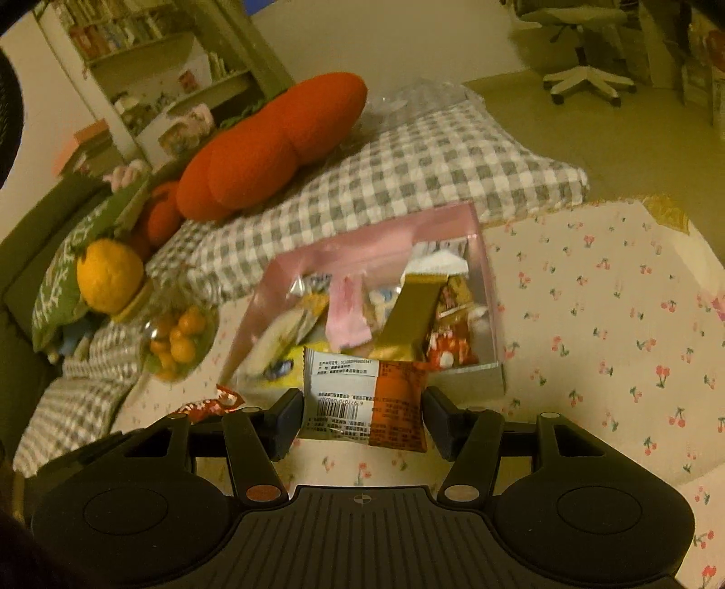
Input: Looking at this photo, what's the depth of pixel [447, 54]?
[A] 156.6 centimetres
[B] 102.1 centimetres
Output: [A]
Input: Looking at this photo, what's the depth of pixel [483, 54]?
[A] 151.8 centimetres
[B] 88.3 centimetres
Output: [A]
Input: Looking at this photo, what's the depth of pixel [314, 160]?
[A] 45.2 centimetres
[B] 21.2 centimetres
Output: [A]
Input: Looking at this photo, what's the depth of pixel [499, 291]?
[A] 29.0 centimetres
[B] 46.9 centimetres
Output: [A]
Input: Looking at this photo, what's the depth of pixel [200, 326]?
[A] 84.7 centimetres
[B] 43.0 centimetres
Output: [B]
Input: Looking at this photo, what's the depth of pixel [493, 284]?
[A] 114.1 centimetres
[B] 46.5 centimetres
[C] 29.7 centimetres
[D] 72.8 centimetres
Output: [C]
